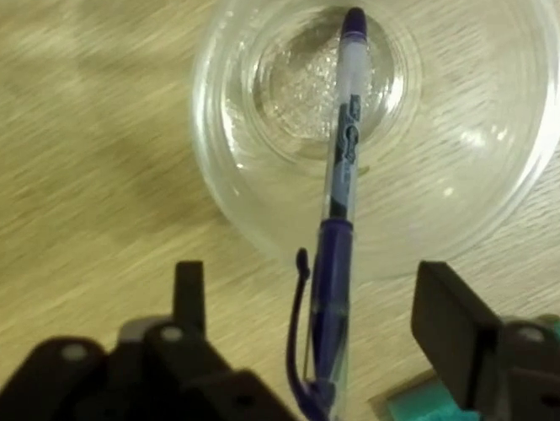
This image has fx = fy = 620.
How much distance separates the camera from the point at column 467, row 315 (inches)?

5.5 inches

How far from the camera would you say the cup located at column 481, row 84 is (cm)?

24.1 centimeters

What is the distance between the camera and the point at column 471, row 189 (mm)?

253 millimeters

